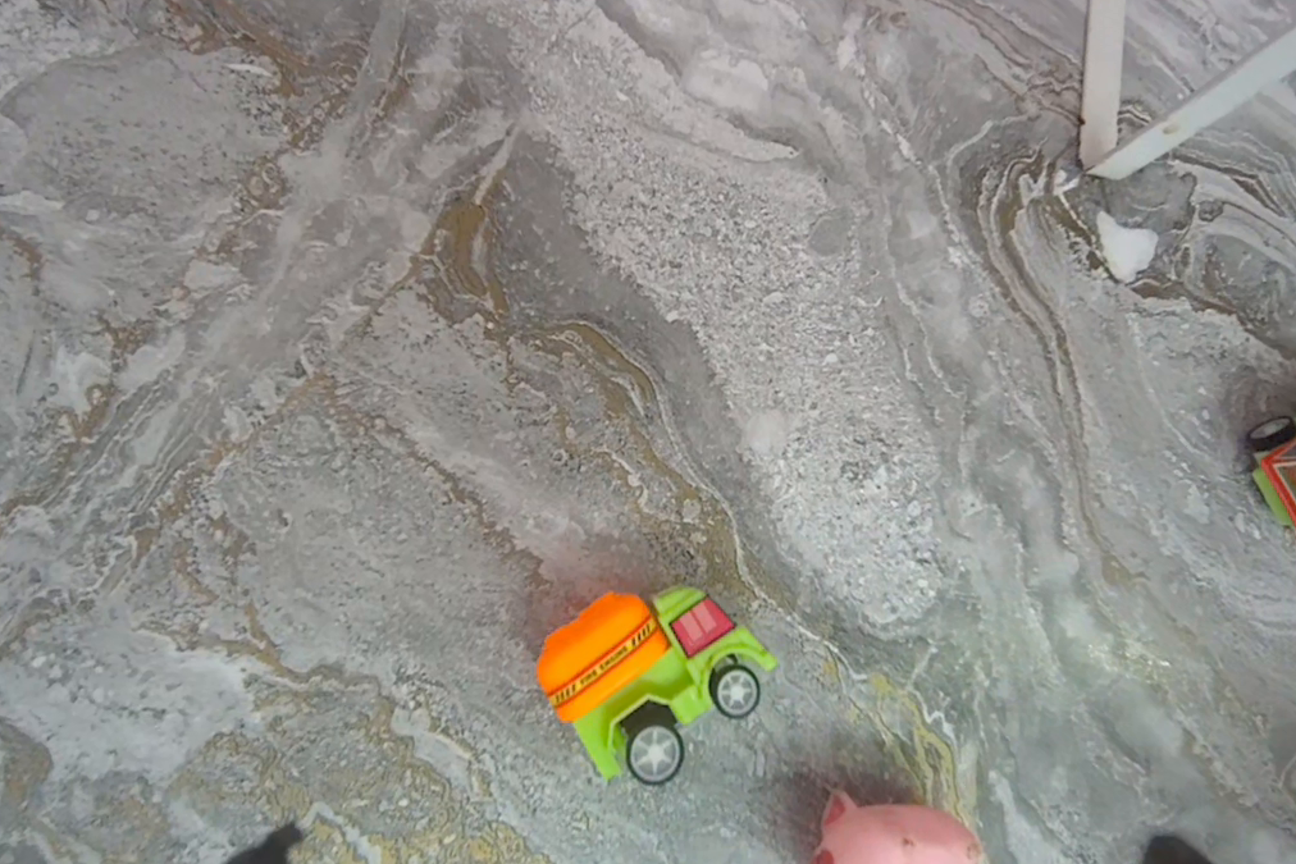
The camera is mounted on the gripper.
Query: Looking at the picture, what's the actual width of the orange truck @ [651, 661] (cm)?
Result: 4.2 cm
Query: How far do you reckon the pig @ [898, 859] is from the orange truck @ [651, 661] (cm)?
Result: 7.2 cm
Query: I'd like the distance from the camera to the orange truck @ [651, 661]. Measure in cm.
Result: 19.7 cm
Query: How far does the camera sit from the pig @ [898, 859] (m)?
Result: 0.200 m
